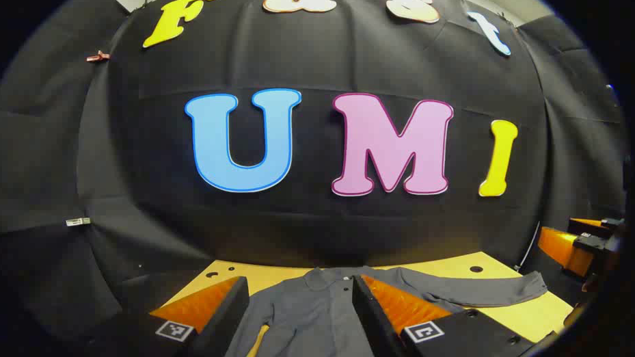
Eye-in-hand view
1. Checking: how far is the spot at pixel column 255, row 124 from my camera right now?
Somewhere near 553 mm.
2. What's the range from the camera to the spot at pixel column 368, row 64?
That's 505 mm.
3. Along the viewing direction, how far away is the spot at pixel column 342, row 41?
About 492 mm.
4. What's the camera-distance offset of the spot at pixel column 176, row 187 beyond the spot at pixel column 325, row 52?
Just about 92 mm.
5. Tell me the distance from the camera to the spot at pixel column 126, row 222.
I'd estimate 550 mm.
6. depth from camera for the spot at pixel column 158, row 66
Roughly 500 mm from the viewpoint.
